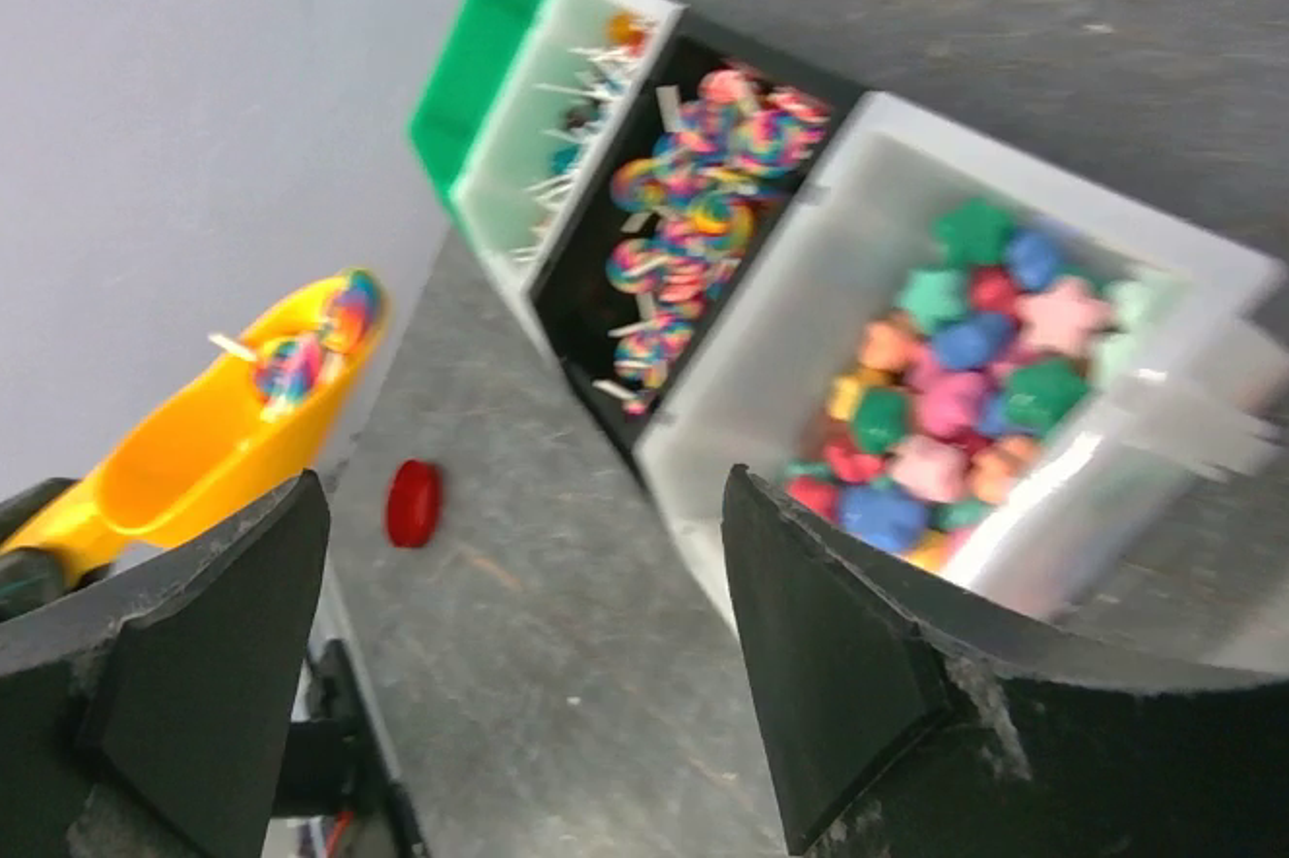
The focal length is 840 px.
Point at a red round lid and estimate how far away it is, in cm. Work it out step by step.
Location: (418, 484)
Edge pixels: (409, 546), (419, 461)
Size in the image = sqrt((419 - 409)**2 + (546 - 461)**2) = 86 px
True size ~ 6.0 cm
Depth = focal length * true size / size in the image = 840 * 6.0 / 86 = 58.6 cm
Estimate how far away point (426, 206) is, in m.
0.744
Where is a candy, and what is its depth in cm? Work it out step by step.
Location: (1064, 313)
Edge pixels: (1048, 289), (1082, 354)
Size in the image = sqrt((1082 - 1048)**2 + (354 - 289)**2) = 73 px
True size ~ 2.1 cm
Depth = focal length * true size / size in the image = 840 * 2.1 / 73 = 24.2 cm
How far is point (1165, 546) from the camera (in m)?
0.232
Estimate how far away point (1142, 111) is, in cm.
26.2
